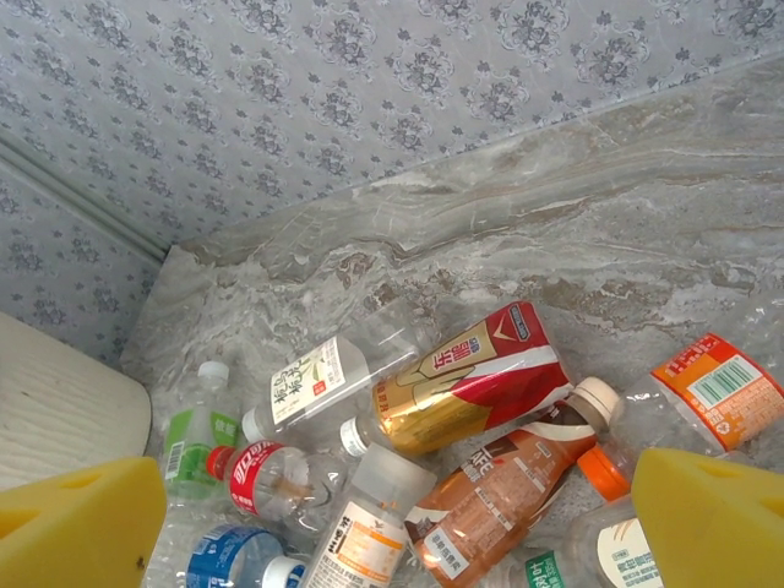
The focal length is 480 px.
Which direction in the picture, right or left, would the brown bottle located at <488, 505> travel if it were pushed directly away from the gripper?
right
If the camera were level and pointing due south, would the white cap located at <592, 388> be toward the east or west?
west
